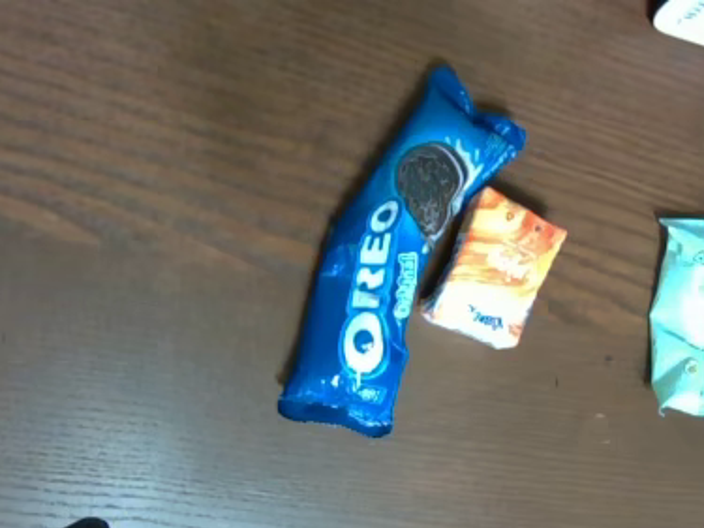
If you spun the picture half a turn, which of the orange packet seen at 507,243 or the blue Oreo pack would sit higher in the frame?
the orange packet
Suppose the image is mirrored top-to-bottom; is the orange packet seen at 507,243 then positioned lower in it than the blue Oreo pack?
no
